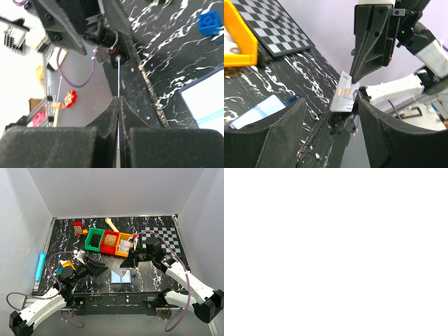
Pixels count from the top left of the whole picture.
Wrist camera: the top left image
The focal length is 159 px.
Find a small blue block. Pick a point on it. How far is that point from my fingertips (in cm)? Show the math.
Where the fingertips would meet: pixel (118, 100), depth ≈ 14.9 cm
Small blue block: pixel (209, 22), depth ≈ 30.9 cm
Forward = object depth - fingertip depth = 30.9 - 14.9 = 16.0 cm
Right of the fingertips ≈ 17.7 cm
Down from the fingertips ≈ -13.2 cm
Distance = √(forward² + right² + down²) = √(16.0² + 17.7² + (-13.2)²) = 27.3 cm
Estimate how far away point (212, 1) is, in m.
0.353
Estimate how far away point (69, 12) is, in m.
0.224
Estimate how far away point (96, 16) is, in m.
0.250
